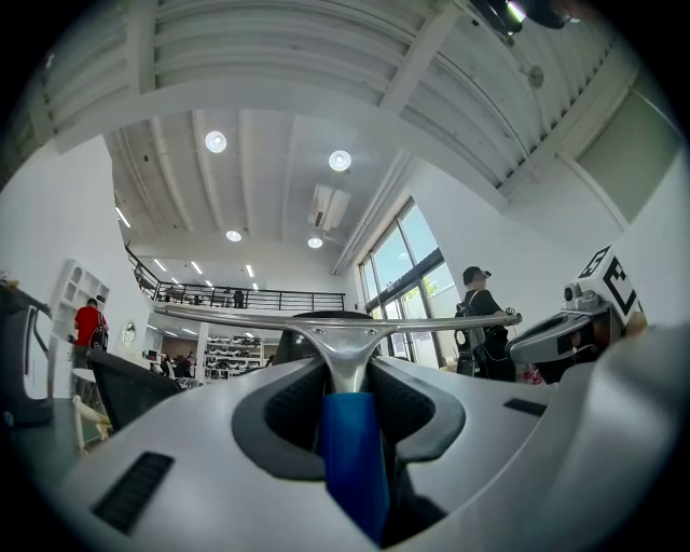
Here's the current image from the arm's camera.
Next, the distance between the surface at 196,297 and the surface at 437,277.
23.7 ft
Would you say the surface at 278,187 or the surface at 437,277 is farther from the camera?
the surface at 278,187
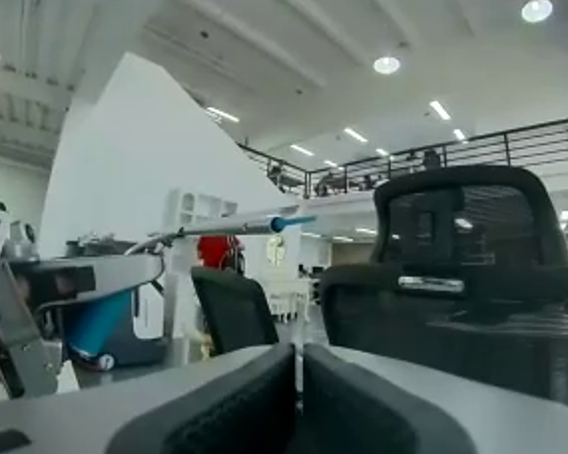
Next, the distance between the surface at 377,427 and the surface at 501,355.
1.3 ft
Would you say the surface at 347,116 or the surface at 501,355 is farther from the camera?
the surface at 347,116
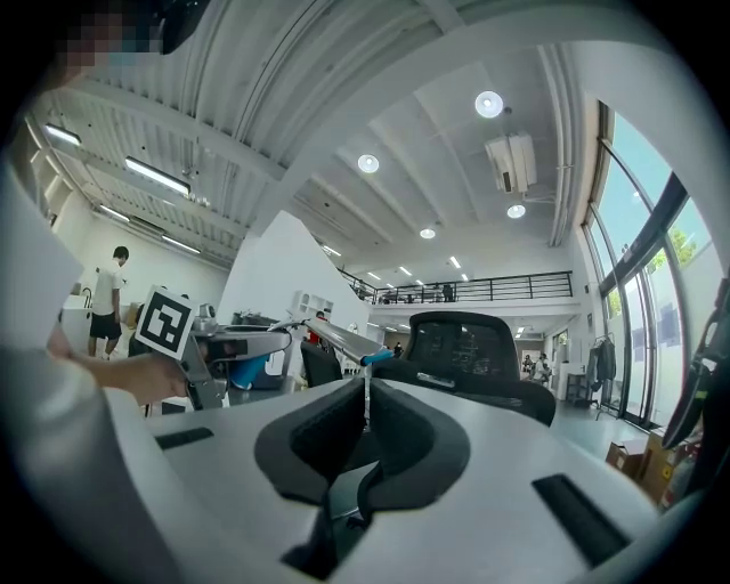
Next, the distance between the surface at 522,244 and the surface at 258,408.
21.4 ft
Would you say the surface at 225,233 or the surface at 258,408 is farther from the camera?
the surface at 225,233
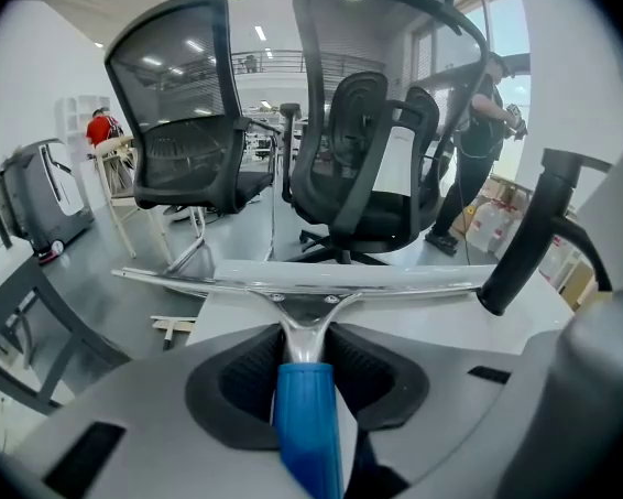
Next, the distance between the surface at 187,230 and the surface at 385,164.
4.4 ft
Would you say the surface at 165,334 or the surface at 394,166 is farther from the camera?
the surface at 165,334
